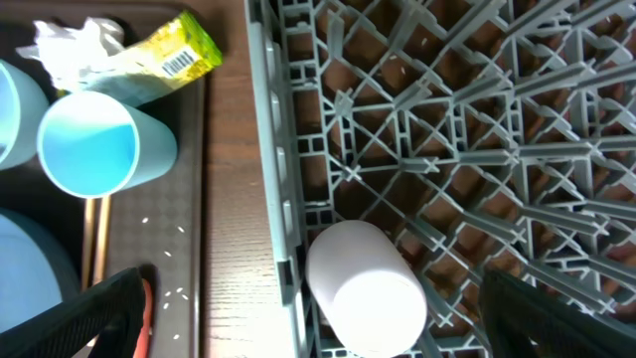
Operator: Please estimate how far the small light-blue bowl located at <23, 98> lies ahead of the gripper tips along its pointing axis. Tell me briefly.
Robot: About 21.2 centimetres along the axis.
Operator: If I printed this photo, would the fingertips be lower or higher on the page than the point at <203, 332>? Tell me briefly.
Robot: In the photo, the fingertips appear higher than the point at <203, 332>.
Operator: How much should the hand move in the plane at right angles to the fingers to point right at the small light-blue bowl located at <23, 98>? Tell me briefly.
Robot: You'd go 25.9 centimetres to the left and 1.7 centimetres up.
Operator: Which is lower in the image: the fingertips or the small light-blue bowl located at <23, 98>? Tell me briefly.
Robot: In the image, the fingertips appear lower than the small light-blue bowl located at <23, 98>.
